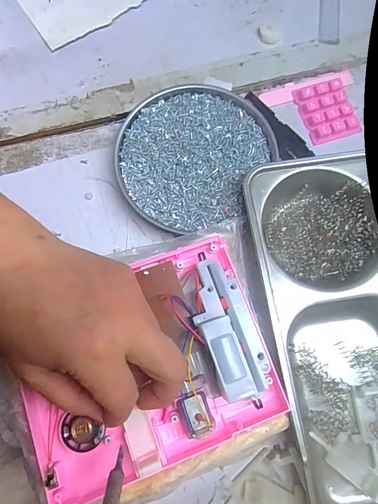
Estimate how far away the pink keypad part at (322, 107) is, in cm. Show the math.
Endpoints: (314, 83), (337, 139)
Physical size: about 5.8 cm
Size in the image = sqrt((337 - 314)^2 + (139 - 83)^2) = 61 px
Focal length: about 350 px
Distance from the camera = focal length * physical size / size in the image = 350 * 5.8 / 61 = 33.3 cm
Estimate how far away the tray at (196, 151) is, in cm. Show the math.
Endpoints: (113, 159), (279, 159)
Physical size: about 14.5 cm
Size in the image = 279 - 113 = 166 px
Distance from the camera = focal length * physical size / size in the image = 350 * 14.5 / 166 = 30.6 cm
